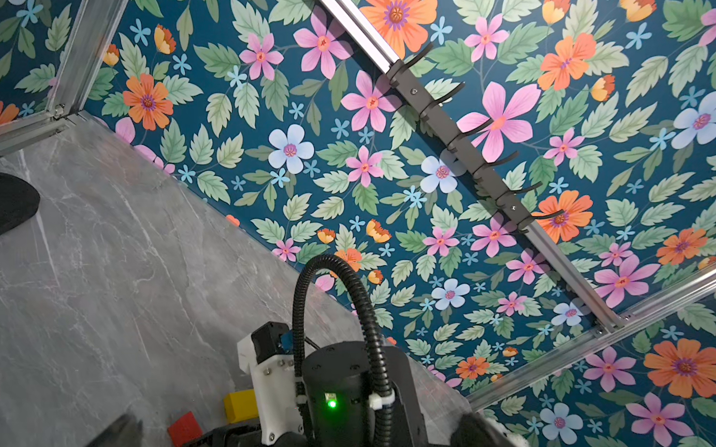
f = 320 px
Comparing point 565,48 and point 81,146, the more distant object is point 565,48.
Looking through the camera, point 510,100 is about 0.610 m away.
The depth at point 151,373 is 0.318 m.
A string stretched from point 565,48 to point 151,373 would measure 0.726 m.
